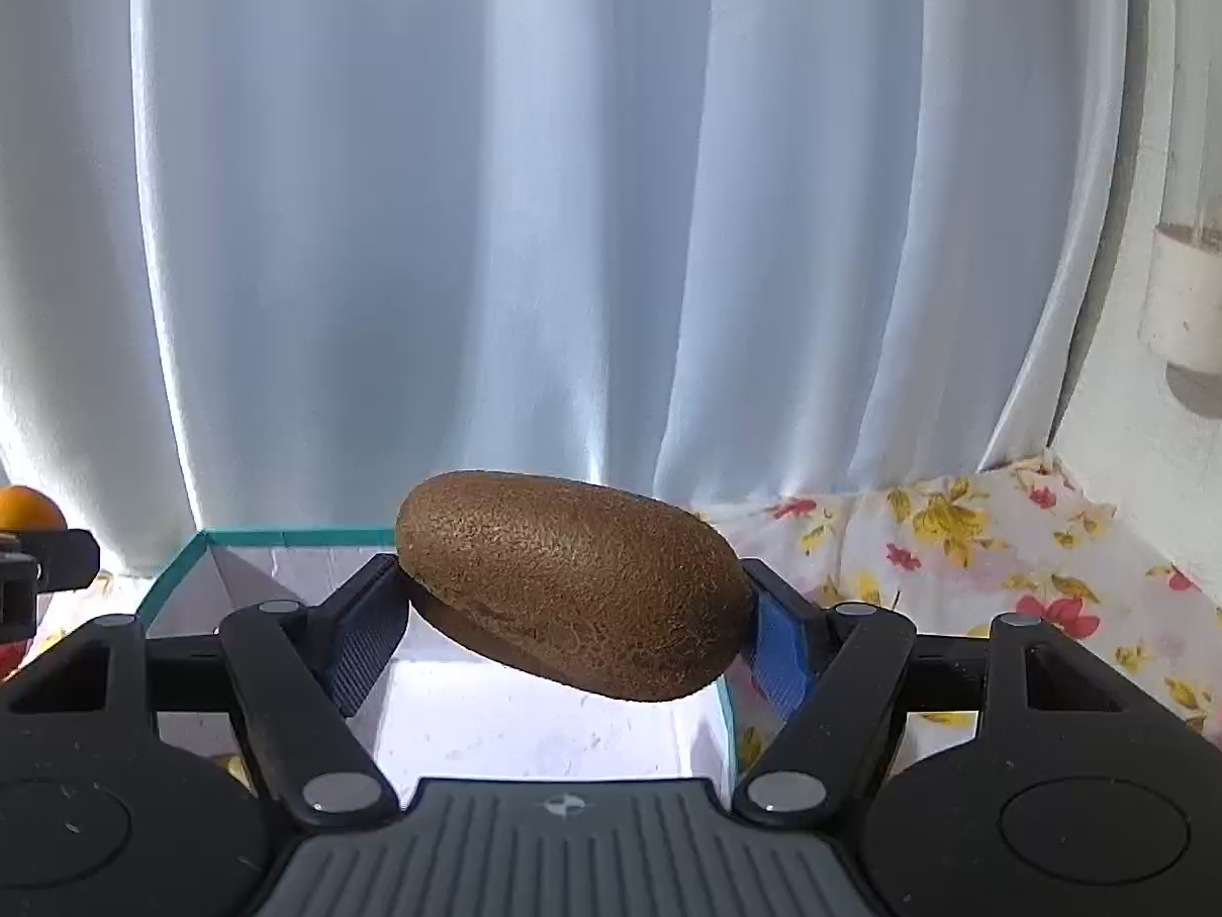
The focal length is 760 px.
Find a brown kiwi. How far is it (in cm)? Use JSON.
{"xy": [575, 580], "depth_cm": 11.5}
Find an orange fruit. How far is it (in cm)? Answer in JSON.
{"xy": [18, 508], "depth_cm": 17.4}
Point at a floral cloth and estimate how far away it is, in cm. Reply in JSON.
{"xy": [1010, 568], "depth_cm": 49.0}
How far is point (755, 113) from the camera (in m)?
0.43
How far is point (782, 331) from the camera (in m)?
0.51
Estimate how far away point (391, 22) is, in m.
0.39
